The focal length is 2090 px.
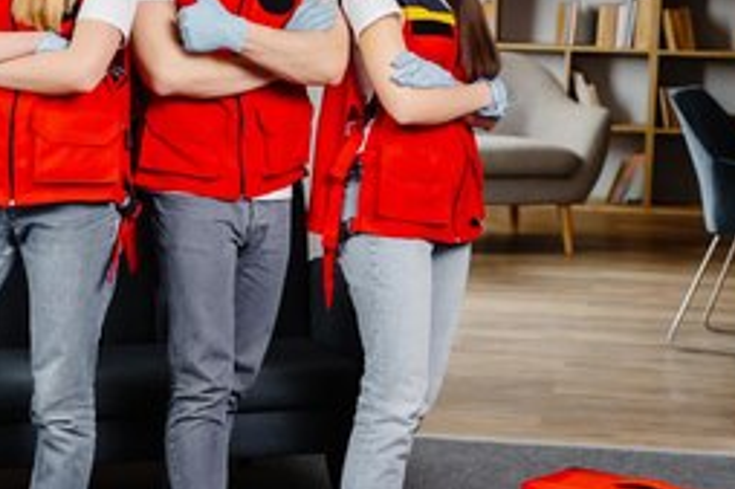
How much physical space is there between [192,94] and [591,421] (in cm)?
249

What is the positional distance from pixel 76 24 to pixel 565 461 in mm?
2158

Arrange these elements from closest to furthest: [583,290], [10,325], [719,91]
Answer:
[10,325], [583,290], [719,91]

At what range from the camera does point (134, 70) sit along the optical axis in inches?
146

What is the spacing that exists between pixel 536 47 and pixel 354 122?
6.46m

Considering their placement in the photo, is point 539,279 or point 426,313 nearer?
point 426,313

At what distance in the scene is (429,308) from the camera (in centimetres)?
384

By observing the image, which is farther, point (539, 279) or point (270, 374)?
point (539, 279)

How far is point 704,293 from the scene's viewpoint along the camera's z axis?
8.22m

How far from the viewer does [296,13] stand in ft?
12.0

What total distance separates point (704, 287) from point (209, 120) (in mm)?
4994

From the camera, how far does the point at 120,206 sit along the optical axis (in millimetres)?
3671

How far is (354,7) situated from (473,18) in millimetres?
222

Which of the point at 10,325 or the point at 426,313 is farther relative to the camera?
the point at 10,325

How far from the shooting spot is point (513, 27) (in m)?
10.3

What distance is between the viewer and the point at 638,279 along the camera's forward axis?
846 cm

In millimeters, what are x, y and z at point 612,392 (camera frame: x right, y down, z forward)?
(719, 435, 6222)

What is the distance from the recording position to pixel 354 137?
12.4ft

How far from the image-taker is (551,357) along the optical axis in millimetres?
6759

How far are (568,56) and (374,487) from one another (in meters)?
6.58

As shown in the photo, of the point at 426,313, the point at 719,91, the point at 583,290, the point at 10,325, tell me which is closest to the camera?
the point at 426,313

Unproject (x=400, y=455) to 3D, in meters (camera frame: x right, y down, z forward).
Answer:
(0.06, 0.39, 3.85)

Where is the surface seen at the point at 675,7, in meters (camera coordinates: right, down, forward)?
(1.48, -1.14, 10.23)
